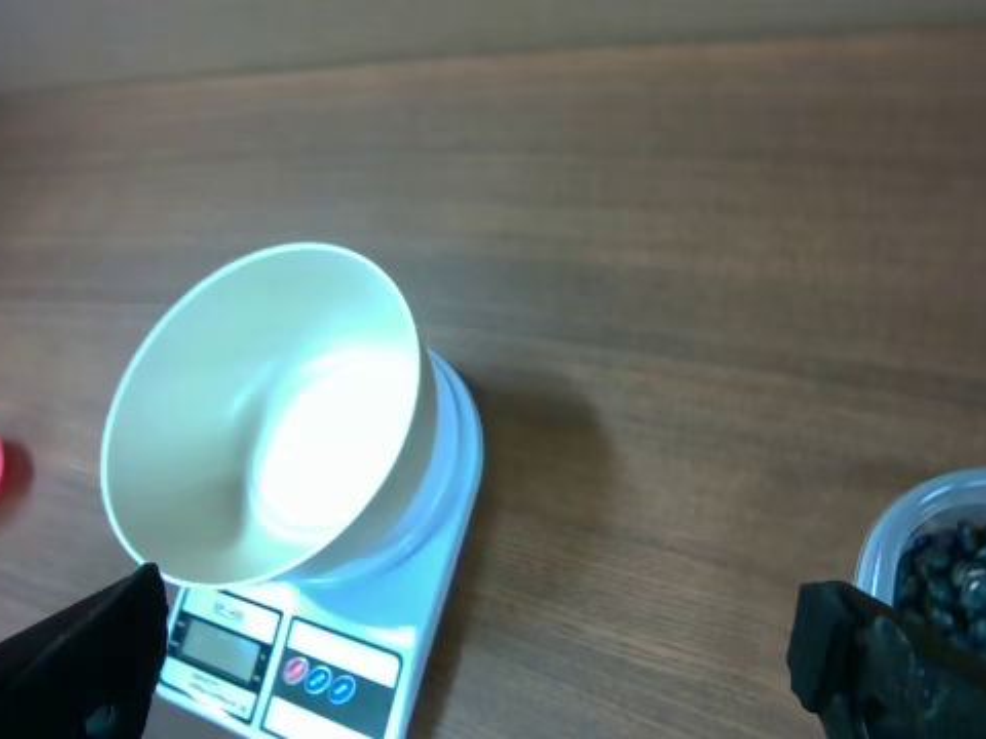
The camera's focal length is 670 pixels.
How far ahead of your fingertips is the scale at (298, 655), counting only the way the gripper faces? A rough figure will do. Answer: Estimated 168 millimeters.
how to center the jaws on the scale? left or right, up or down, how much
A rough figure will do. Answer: Shift 96 millimeters left and 196 millimeters down.
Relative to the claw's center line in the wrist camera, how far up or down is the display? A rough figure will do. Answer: Estimate: 207 millimeters down.
